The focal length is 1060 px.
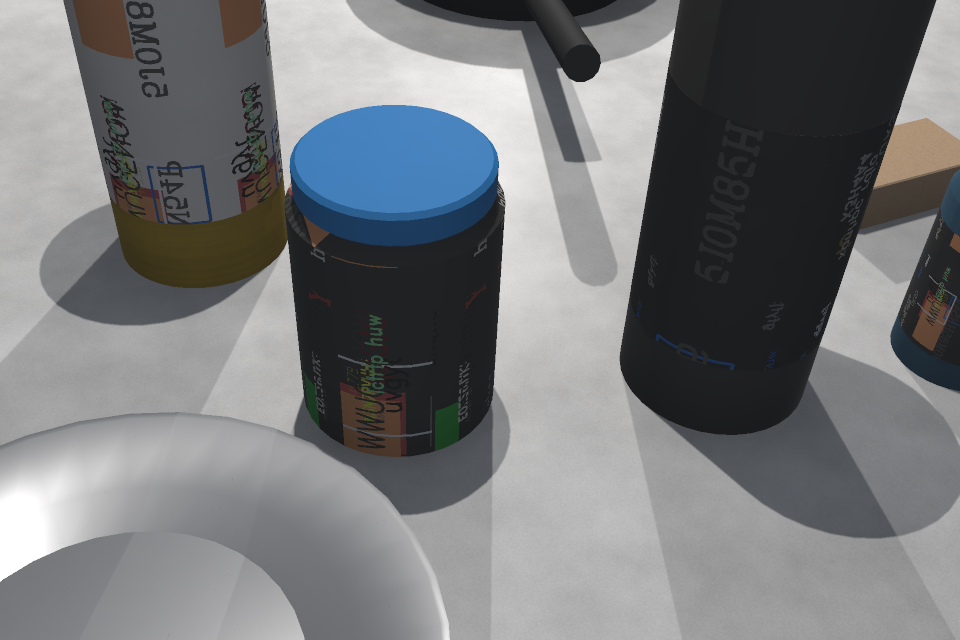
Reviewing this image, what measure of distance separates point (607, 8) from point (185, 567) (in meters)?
0.558

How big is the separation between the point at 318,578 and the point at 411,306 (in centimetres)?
10.9

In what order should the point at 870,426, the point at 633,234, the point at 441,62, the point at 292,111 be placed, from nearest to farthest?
the point at 870,426 < the point at 633,234 < the point at 292,111 < the point at 441,62

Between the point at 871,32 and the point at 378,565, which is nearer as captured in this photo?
the point at 871,32

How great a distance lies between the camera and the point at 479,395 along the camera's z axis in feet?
1.486

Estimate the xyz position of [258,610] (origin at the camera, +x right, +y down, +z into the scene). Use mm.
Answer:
(-82, 108, 393)

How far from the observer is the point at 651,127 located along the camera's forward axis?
673mm

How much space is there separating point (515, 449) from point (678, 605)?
0.324 ft

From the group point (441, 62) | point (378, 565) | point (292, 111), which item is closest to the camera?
point (378, 565)

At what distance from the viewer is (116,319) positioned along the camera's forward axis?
51.8cm

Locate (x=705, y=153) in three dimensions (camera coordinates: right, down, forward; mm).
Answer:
(84, -62, 393)

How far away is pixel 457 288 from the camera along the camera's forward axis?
1.309ft

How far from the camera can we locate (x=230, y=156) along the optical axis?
497 mm

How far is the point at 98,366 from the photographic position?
0.493 meters

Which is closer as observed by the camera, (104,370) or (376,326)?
(376,326)

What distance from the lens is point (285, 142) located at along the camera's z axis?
0.644 m

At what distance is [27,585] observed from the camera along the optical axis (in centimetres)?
39.8

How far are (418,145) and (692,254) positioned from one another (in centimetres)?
11.7

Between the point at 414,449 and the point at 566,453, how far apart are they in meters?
0.067

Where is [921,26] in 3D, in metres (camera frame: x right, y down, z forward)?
(0.151, -0.100, 0.361)

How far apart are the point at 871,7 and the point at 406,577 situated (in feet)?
0.834

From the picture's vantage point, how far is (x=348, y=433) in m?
0.447

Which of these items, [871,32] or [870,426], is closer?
[871,32]
